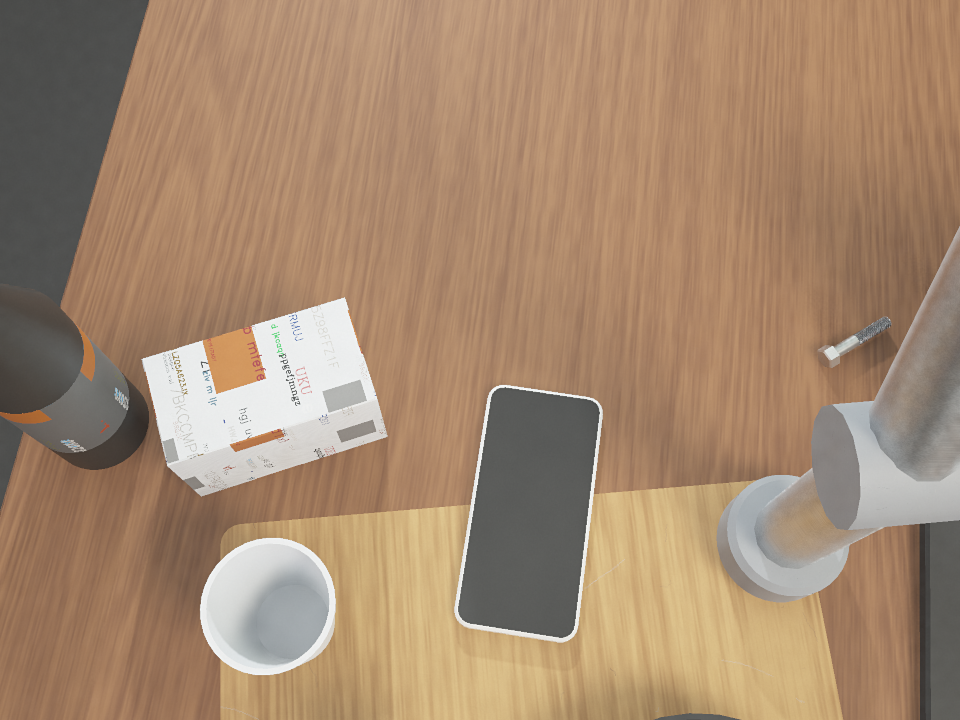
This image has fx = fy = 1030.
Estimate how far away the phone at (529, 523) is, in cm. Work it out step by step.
Real size: about 14.7 cm
Opposite edges: (513, 634), (550, 392)
Apparent size = sqrt((550 - 513)^2 + (634 - 392)^2) = 245 px
Distance from the camera = focal length * real size / apparent size = 1030 * 14.7 / 245 = 61.8 cm
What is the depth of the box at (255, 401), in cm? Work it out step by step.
Real size: about 11.7 cm
Opposite edges: (159, 431), (366, 367)
Apparent size = sqrt((366 - 159)^2 + (431 - 367)^2) = 217 px
Distance from the camera = focal length * real size / apparent size = 1030 * 11.7 / 217 = 55.5 cm
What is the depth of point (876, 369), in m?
0.654
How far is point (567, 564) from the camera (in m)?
0.602
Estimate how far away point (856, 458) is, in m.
0.407
